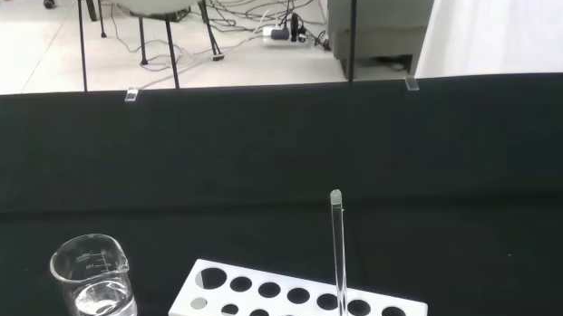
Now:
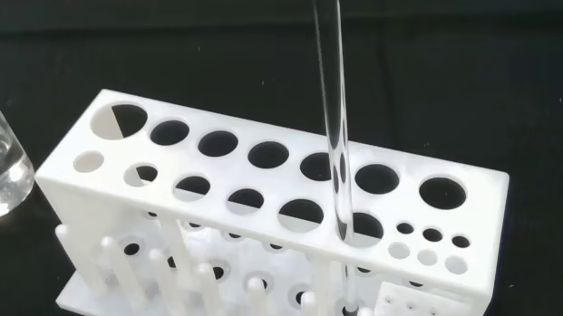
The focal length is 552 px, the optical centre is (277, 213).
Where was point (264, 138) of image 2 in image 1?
[294, 286]
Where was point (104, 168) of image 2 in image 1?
[208, 307]
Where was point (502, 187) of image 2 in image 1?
[424, 311]
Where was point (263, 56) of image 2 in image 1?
[275, 224]
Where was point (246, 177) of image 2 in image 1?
[287, 309]
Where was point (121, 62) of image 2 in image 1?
[182, 230]
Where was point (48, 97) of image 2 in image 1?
[136, 255]
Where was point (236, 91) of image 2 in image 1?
[260, 248]
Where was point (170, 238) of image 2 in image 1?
out of view
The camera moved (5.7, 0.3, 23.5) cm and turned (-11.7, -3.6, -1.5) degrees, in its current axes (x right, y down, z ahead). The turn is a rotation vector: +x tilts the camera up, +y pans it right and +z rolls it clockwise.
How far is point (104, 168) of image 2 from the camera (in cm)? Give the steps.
Same point in image 1: (208, 307)
Lens distortion: small
Corrected for the turn = (208, 307) rotated by (11.7, 3.6, 1.5) degrees = (243, 192)
Shift in x = 243 - 104 = 139 px
Pixels from centre = 243 - 277 = -34 px
Depth = (focal length * move right - pixels from centre * move ahead) / shift = (552 * 5.7 - (-34) * 23.5) / 139 = (3146.4 - (-799)) / 139 = 3945.4 / 139 = 28.4 cm
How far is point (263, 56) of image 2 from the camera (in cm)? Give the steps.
Same point in image 1: (275, 224)
Lens distortion: small
Corrected for the turn = (275, 224) rotated by (11.7, 3.6, 1.5) degrees = (311, 110)
Shift in y = 110 - 56 = 54 px
Pixels from centre = 110 - 213 = -103 px
Depth = (focal length * move down - pixels from centre * move ahead) / shift = (552 * 0.3 - (-103) * 23.5) / 54 = (165.6 - (-2420.5)) / 54 = 2586.1 / 54 = 47.9 cm
